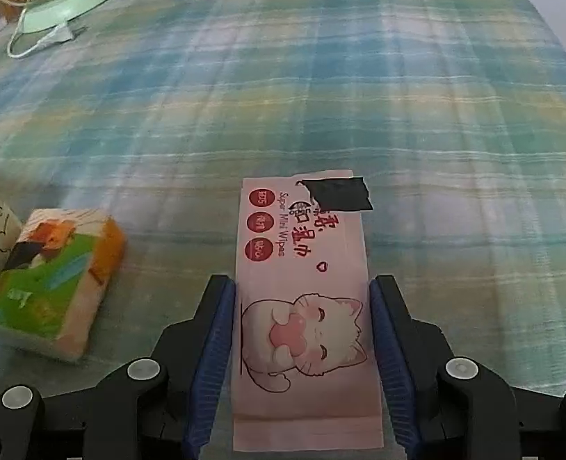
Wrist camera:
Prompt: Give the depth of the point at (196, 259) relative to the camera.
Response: Maybe 7.8 inches.

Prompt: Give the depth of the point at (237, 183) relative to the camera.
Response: Maybe 8.8 inches.

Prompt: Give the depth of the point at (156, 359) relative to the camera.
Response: Maybe 3.4 inches.

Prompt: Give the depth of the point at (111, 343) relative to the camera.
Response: Maybe 6.9 inches.

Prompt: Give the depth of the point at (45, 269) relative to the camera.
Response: Maybe 6.8 inches.

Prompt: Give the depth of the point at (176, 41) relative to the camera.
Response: Maybe 13.5 inches.

